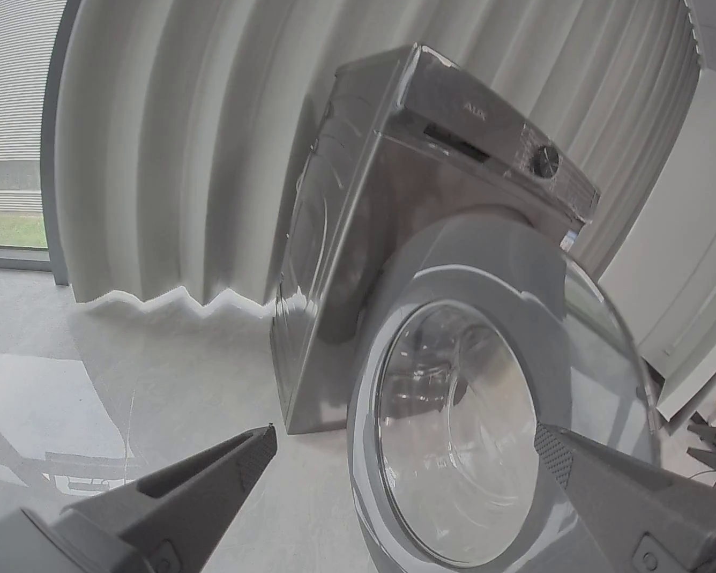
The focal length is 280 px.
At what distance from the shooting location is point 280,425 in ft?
2.245

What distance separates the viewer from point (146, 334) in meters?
0.765

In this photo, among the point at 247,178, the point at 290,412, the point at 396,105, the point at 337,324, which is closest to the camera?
the point at 396,105

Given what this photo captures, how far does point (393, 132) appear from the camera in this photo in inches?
12.12

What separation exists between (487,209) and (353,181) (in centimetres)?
22.4

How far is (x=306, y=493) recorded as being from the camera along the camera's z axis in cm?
55.0

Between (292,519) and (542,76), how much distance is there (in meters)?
1.605

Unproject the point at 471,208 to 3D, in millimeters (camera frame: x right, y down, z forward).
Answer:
(177, -125, 406)

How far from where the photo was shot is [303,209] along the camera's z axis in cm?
62.7

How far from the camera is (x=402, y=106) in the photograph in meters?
0.283

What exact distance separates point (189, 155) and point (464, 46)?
862mm

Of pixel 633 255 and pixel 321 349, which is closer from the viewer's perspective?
pixel 321 349

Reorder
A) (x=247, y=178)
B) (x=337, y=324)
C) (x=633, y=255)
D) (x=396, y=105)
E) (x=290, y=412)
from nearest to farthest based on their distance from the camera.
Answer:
(x=396, y=105)
(x=337, y=324)
(x=290, y=412)
(x=247, y=178)
(x=633, y=255)

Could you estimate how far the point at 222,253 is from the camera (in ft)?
2.880

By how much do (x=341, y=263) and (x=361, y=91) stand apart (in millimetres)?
271

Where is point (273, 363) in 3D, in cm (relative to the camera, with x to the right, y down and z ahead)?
(-27.1, 23.8, 85.4)

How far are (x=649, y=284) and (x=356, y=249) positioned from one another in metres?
2.823

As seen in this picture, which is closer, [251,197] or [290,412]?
[290,412]

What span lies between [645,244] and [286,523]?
303.3 cm

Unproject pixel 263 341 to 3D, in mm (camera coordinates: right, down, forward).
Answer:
(-320, 184, 920)

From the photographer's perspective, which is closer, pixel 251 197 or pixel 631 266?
pixel 251 197

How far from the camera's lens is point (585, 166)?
1.136 m

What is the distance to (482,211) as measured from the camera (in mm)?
408
